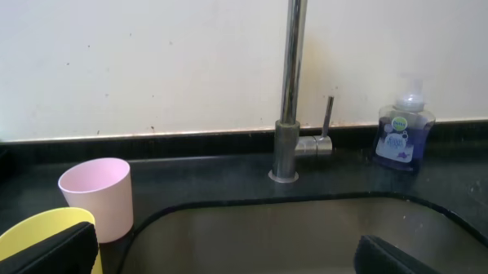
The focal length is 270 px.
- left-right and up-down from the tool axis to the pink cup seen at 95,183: 0.167 m to the left / 0.119 m down
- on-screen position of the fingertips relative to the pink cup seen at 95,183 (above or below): below
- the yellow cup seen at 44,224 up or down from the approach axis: down
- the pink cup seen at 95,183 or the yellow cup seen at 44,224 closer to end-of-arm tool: the yellow cup
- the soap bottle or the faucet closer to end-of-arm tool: the faucet
